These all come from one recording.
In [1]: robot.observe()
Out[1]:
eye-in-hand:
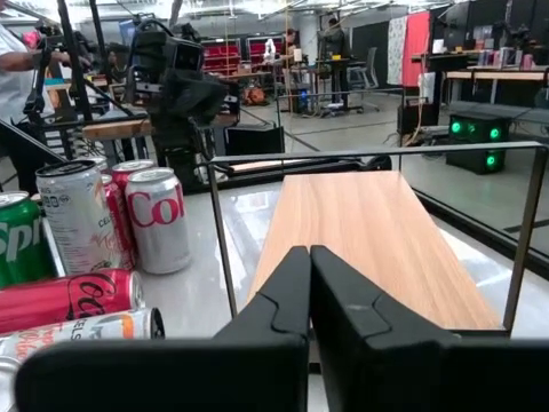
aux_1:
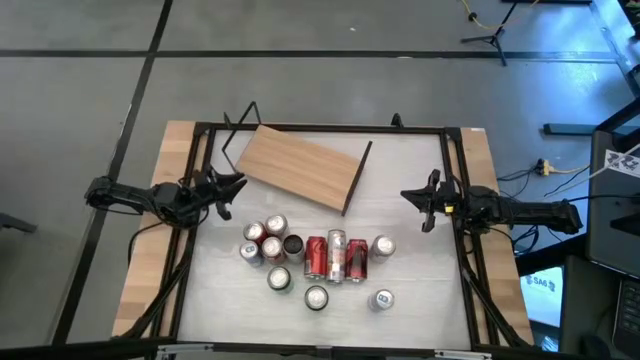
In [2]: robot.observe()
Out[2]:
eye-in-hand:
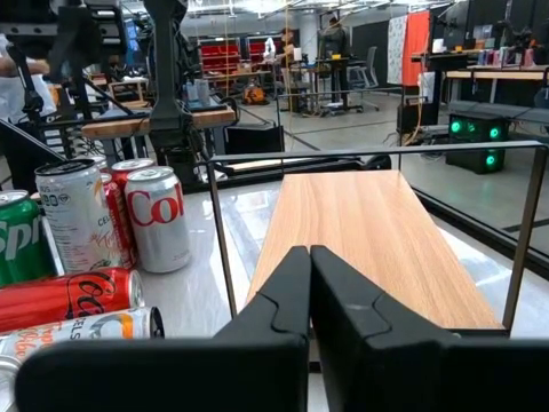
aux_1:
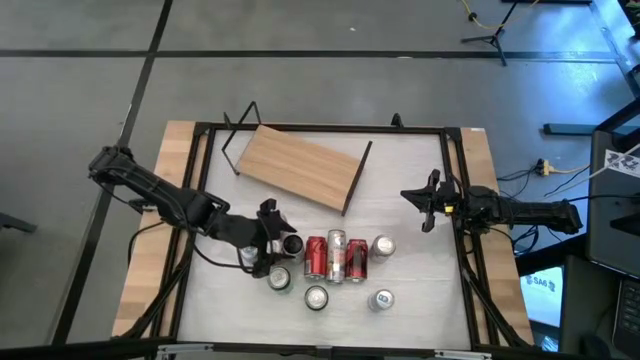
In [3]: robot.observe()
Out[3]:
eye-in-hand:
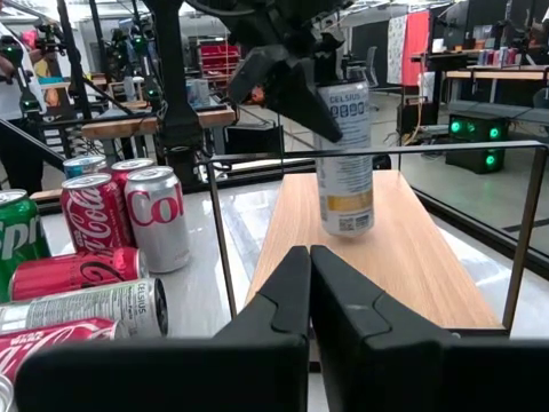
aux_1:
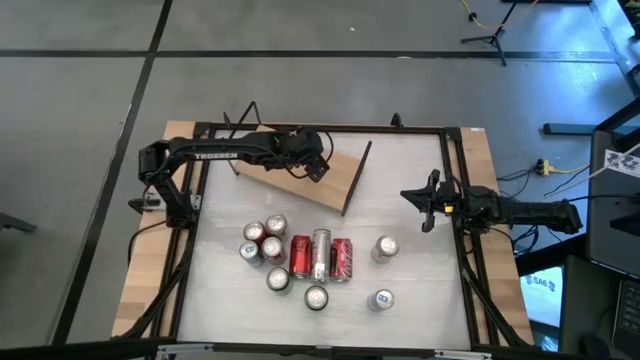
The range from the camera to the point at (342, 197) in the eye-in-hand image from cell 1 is 52.0 centimeters.
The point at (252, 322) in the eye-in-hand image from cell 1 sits 6.3 centimeters from the camera.
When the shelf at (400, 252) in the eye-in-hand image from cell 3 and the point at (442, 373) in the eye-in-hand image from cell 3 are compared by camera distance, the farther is the shelf at (400, 252) in the eye-in-hand image from cell 3.
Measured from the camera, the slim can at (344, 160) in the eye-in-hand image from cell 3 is 36.0 centimeters away.
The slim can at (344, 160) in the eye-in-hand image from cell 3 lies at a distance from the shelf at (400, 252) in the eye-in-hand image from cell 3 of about 10.4 centimeters.
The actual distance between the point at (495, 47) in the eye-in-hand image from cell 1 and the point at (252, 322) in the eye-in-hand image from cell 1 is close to 396.1 centimeters.
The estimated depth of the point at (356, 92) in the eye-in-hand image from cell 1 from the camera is 454.6 centimeters.
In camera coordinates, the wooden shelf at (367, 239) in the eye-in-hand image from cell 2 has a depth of 39.1 centimeters.
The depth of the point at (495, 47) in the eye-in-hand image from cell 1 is 322.5 centimeters.
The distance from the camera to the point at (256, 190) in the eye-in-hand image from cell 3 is 75.0 centimeters.
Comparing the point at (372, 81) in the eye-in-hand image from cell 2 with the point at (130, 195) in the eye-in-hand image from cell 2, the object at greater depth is the point at (372, 81) in the eye-in-hand image from cell 2.
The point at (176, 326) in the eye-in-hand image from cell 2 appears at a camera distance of 35.7 centimeters.
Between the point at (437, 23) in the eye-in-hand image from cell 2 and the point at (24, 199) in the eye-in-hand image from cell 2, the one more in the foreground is the point at (24, 199) in the eye-in-hand image from cell 2.
